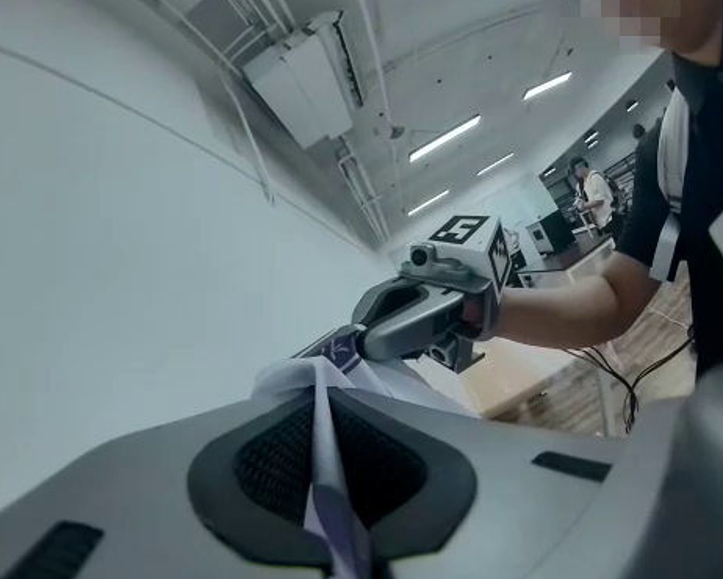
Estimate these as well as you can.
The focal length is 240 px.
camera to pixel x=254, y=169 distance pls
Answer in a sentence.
I'd say 39.4 inches.
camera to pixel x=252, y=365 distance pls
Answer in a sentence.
I'd say 18.6 inches.
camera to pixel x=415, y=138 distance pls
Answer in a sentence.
I'd say 136.5 inches.
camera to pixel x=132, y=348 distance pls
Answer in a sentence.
I'd say 9.5 inches.
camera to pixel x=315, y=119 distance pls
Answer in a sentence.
I'd say 62.2 inches.
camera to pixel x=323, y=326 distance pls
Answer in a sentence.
I'd say 36.9 inches.
